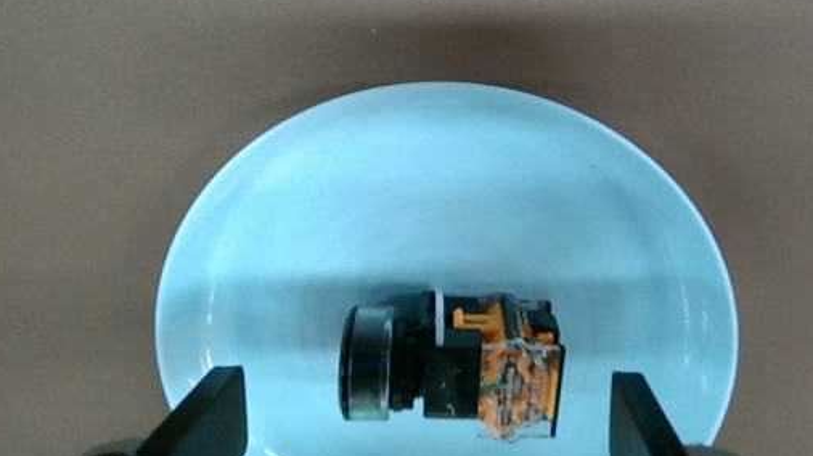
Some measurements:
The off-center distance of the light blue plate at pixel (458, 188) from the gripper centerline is 6 mm to the right.
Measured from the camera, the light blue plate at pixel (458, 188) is 199 mm away.
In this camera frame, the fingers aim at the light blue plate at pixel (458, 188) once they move up.
